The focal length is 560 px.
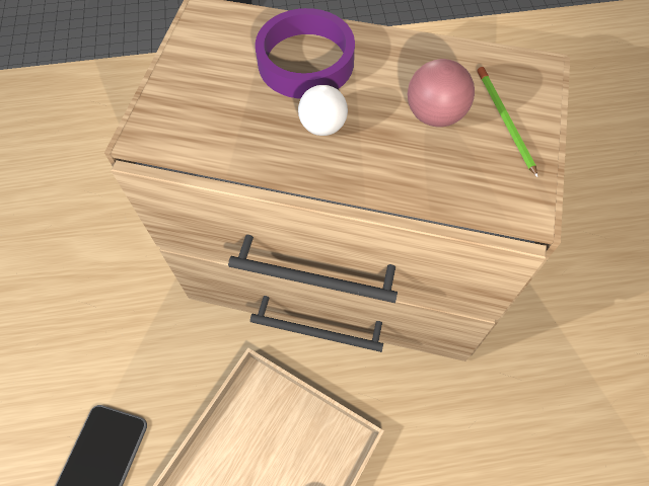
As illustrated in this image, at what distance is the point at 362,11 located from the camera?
2108 millimetres

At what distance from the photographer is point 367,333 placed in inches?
27.95

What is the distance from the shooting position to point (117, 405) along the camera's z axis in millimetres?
701

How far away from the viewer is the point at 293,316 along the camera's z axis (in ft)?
2.36

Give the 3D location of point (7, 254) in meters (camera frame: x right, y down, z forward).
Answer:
(-0.456, 0.017, 0.802)

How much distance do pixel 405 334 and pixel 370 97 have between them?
302 mm

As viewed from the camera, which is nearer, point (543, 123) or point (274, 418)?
point (543, 123)

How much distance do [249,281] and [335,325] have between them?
13.3 centimetres

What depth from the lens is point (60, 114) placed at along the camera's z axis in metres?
0.92

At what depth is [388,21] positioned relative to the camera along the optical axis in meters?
2.08

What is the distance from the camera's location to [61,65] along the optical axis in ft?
3.19

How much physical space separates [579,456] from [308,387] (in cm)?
33.4

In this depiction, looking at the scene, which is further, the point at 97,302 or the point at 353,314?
the point at 97,302

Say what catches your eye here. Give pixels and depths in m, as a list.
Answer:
- pencil (507, 120): 0.493 m
- ball (440, 92): 0.453 m

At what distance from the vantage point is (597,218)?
2.684ft

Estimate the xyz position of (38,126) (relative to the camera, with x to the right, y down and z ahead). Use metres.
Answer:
(-0.469, -0.192, 0.911)

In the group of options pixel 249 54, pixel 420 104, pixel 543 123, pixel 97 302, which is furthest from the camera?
pixel 97 302

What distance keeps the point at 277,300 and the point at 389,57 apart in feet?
1.02
